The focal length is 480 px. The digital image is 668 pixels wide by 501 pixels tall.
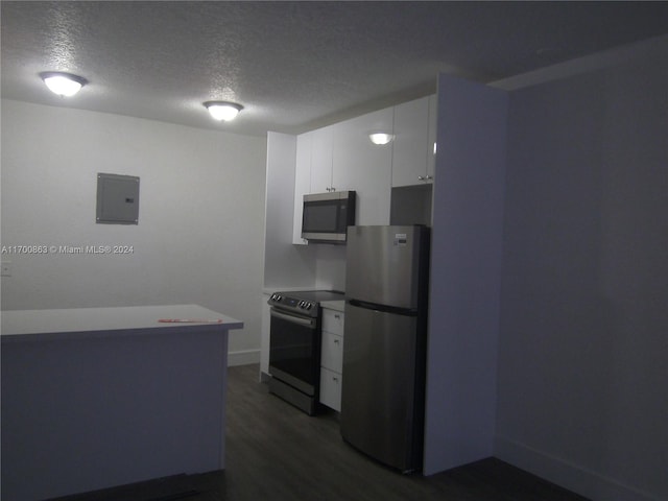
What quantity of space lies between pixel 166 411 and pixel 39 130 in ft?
9.54

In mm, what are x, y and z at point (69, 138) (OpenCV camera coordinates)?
(-2362, -1002, 4254)

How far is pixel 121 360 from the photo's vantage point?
8.42 ft

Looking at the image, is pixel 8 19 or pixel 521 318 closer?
pixel 8 19

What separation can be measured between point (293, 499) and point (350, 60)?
2543 mm

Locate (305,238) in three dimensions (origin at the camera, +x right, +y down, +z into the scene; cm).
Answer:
(-27, -11, 445)

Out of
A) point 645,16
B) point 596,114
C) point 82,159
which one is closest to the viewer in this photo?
point 645,16

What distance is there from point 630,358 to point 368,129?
7.53 feet

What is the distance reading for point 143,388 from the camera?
2.63 metres

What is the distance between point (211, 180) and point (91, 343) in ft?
9.17

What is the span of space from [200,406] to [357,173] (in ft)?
6.79

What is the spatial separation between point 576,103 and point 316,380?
2.65 metres

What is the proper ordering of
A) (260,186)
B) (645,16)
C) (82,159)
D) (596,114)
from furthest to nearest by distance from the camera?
1. (260,186)
2. (82,159)
3. (596,114)
4. (645,16)

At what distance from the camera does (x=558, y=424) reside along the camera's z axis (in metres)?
2.83

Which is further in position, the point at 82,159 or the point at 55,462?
the point at 82,159

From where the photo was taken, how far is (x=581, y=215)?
2752mm

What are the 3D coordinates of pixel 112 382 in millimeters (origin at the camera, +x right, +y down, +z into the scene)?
(-1185, 705, 2545)

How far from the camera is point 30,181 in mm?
4102

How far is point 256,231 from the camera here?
530 centimetres

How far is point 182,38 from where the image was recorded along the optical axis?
8.71 feet

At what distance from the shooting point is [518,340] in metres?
3.06

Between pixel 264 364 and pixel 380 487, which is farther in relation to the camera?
pixel 264 364

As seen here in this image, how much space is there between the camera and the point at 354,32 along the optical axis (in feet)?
8.24
